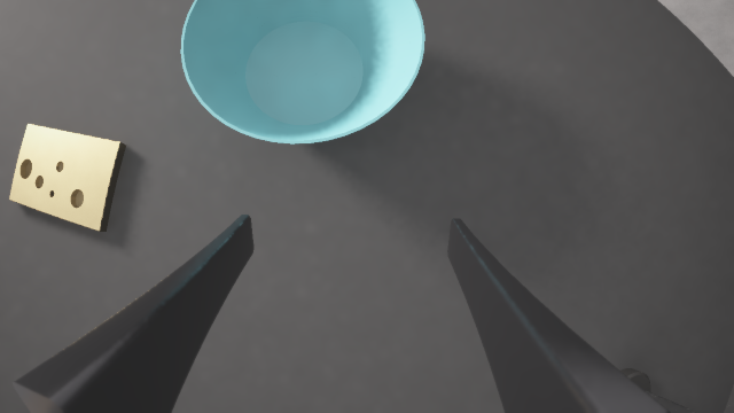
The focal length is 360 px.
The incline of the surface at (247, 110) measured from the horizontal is 62 deg.
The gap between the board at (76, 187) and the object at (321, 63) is 102mm.
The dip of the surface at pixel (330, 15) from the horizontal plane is 60 deg.
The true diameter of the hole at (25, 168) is 20mm.
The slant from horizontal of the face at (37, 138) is 0 deg.
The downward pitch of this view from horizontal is 81 deg.
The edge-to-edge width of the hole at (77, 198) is 16mm.
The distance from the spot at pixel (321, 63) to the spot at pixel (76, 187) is 241mm.
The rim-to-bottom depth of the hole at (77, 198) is 8mm.
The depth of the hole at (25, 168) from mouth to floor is 9mm.
